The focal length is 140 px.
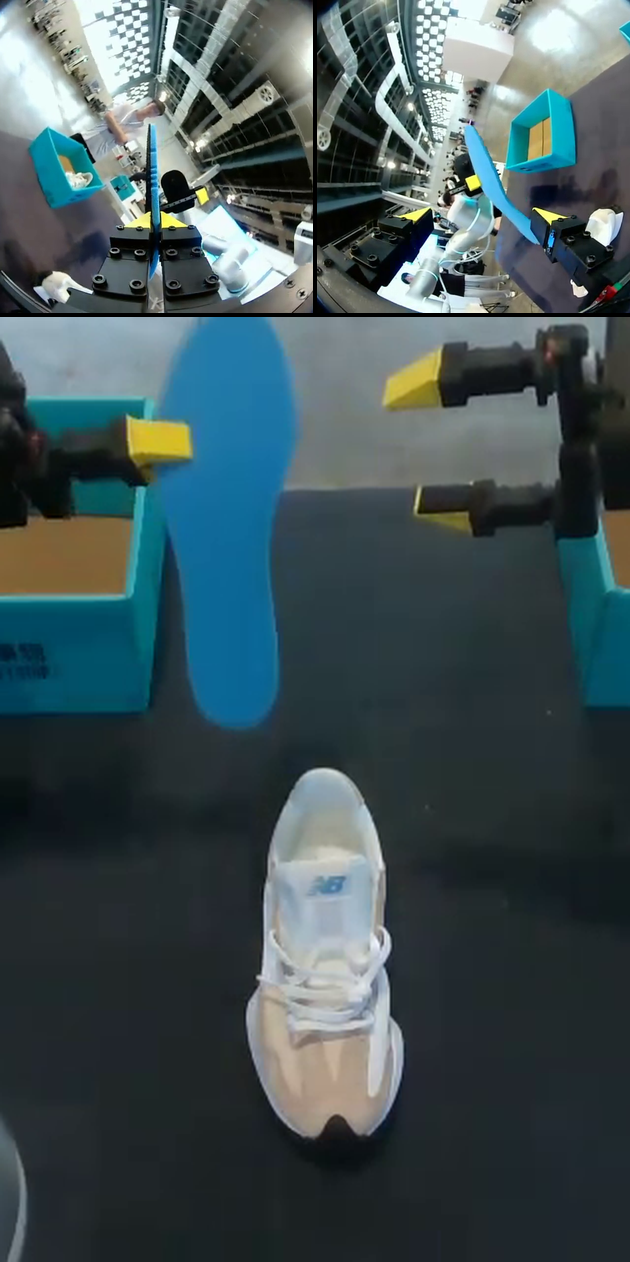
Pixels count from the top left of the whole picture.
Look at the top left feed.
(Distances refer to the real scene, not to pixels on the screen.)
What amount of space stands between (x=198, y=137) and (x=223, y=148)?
1621mm

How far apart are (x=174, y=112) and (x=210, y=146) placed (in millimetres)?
3015

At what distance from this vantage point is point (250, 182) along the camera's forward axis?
5519 mm

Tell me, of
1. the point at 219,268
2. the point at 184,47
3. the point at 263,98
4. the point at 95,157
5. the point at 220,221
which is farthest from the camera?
the point at 184,47

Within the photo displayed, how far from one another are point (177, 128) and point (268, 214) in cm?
722.9

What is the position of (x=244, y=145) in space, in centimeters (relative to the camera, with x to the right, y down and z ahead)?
(390.0, -52.6, 519.3)

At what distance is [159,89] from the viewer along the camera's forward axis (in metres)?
8.28

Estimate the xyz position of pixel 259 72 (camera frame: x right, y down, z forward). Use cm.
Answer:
(328.2, -273.8, 283.7)

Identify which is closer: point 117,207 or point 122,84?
point 117,207

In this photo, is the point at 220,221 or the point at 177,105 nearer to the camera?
the point at 220,221

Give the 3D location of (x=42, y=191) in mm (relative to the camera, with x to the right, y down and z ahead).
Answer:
(-443, 132, 387)

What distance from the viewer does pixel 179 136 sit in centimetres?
845.9

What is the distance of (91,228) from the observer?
0.57 meters

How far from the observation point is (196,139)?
25.657 ft

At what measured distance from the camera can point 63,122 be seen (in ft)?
9.62

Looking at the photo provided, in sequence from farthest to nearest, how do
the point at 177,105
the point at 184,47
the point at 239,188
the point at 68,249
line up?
the point at 177,105 → the point at 239,188 → the point at 184,47 → the point at 68,249

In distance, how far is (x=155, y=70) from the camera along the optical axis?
738.4cm

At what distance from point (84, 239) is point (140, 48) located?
7.87 metres

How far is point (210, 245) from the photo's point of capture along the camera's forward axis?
0.51 metres

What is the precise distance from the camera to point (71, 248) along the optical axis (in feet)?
1.13

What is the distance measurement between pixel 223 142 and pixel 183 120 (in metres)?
2.67

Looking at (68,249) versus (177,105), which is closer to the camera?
(68,249)

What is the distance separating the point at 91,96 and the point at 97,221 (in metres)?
7.78
